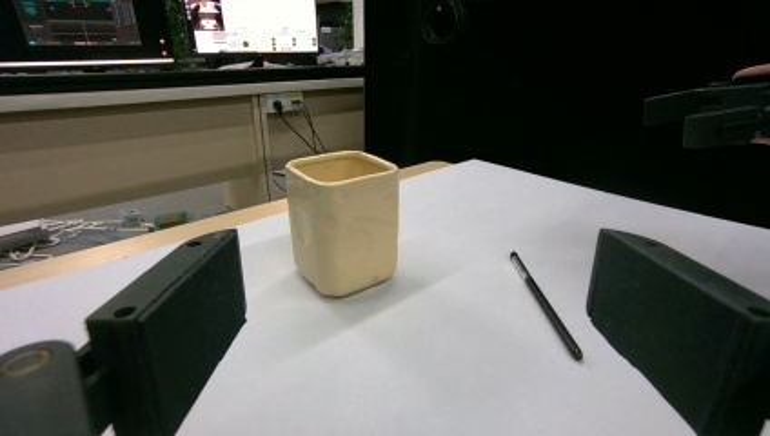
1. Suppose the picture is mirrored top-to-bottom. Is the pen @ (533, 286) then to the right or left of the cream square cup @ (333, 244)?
right
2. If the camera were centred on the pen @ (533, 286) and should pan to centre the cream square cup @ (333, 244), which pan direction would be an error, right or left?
right
